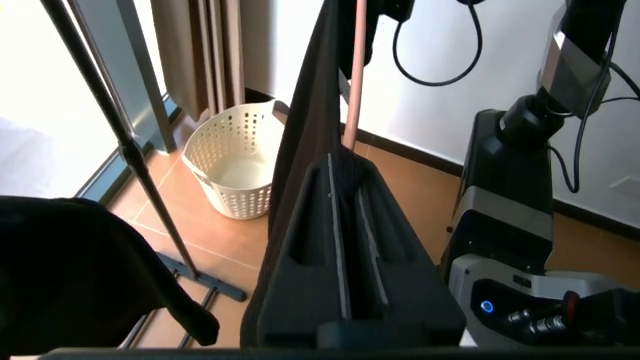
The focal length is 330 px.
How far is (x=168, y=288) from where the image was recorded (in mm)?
420

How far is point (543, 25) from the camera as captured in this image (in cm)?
103.4

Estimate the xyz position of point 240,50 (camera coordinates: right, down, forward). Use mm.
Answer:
(-309, -529, 1319)

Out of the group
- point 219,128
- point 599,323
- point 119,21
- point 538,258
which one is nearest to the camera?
point 599,323

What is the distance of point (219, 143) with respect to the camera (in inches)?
55.30

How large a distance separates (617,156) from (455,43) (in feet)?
2.73

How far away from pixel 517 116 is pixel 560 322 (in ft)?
1.09

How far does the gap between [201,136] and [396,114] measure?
0.89 m

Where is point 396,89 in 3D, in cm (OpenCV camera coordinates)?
(35.5, -40.1, 143.2)

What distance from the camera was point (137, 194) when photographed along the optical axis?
1.40 metres

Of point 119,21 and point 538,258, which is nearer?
point 538,258

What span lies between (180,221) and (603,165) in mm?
1808

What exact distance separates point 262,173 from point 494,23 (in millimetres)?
1073

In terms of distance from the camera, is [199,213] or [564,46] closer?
[564,46]

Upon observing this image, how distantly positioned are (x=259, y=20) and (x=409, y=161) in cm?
97.6

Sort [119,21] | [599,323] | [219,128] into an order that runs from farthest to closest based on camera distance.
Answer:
1. [219,128]
2. [119,21]
3. [599,323]

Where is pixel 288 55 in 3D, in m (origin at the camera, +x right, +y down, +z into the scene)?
(-0.125, -0.561, 1.457)

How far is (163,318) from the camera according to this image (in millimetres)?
1153

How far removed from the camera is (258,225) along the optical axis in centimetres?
139.8

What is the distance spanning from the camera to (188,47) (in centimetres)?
122.0

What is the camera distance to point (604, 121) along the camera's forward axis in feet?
3.99

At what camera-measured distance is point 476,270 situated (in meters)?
0.48

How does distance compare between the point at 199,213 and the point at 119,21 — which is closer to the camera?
the point at 119,21
